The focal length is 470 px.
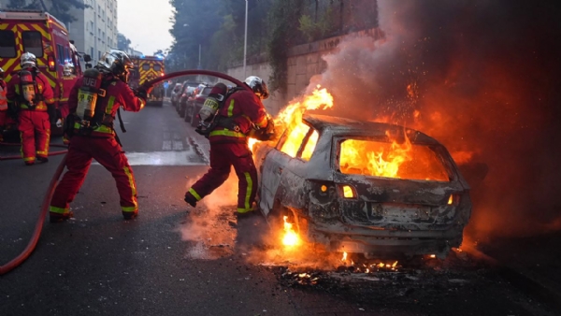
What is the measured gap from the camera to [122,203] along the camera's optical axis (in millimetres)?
5688

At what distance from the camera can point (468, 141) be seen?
7.26 m

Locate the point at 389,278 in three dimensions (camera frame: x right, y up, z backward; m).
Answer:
(1.01, -1.11, -4.39)

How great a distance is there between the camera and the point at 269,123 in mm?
5984

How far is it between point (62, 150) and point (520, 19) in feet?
31.9

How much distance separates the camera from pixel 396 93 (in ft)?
24.6

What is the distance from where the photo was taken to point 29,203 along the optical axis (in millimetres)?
6250

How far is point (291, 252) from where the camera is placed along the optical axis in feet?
15.6

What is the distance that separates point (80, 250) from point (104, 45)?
65168 mm

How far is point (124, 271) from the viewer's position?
4199 millimetres

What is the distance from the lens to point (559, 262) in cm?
493

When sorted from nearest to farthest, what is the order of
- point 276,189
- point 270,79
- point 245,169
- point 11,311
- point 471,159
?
point 11,311
point 276,189
point 245,169
point 471,159
point 270,79

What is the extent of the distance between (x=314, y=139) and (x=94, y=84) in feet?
8.50

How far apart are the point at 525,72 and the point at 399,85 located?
175 centimetres

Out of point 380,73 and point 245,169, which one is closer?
point 245,169

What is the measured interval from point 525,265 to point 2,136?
11279mm

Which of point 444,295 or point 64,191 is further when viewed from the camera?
point 64,191

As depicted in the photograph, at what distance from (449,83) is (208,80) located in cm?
4185

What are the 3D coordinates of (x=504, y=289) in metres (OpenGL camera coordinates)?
(2.07, -1.21, -4.38)

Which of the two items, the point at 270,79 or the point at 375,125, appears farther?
the point at 270,79

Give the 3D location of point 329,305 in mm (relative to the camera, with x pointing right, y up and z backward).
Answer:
(383, -1150, -3699)

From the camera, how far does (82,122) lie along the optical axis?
209 inches

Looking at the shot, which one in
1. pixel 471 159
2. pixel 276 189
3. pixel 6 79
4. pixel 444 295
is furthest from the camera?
pixel 6 79
